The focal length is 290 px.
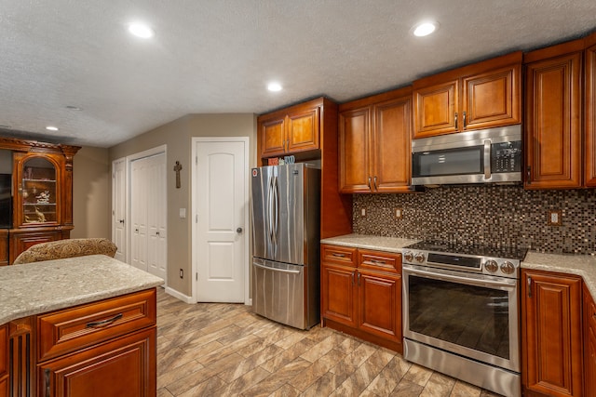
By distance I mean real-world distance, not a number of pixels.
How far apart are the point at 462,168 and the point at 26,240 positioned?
6.18m

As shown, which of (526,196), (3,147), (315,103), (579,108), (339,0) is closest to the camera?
(339,0)

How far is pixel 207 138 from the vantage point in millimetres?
3695

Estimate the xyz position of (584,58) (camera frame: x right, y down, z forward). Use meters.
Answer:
(1.90, -0.93, 1.95)

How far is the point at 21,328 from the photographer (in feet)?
3.92

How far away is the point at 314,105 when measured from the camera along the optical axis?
309cm

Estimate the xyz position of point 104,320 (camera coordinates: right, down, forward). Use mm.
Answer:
(-914, 577, 1390)

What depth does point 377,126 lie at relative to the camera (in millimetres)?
2951

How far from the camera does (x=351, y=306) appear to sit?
276cm

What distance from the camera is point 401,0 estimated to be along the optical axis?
1613 millimetres

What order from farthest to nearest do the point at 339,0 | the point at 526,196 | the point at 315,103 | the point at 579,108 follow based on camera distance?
the point at 315,103 > the point at 526,196 > the point at 579,108 > the point at 339,0

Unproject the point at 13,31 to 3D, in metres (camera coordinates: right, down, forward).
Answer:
(-1.80, -1.06, 1.85)

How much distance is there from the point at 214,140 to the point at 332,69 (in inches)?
73.2

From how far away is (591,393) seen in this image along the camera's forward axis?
1.60 meters

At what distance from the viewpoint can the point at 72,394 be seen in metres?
1.30

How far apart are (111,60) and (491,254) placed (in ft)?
10.5

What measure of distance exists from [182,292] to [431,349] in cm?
295

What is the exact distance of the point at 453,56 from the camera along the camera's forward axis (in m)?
2.22

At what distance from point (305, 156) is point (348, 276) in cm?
148

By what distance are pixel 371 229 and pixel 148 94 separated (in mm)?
2763

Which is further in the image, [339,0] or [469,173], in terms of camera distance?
[469,173]

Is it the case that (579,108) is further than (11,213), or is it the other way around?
(11,213)
